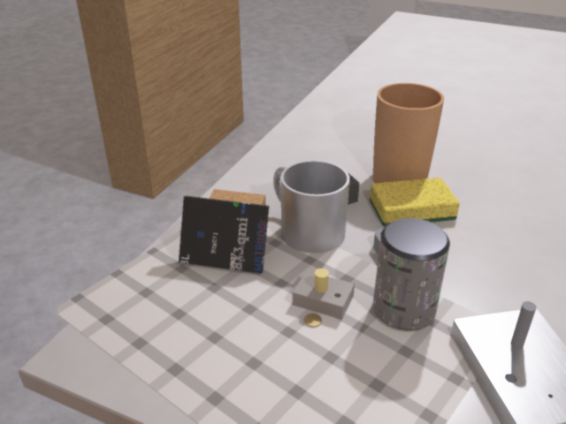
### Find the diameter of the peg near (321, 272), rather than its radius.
16mm.

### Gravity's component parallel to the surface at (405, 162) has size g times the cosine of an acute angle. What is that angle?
3°.

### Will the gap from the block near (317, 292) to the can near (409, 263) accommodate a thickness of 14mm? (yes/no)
Yes.

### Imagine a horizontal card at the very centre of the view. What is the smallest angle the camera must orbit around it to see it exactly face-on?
55°.

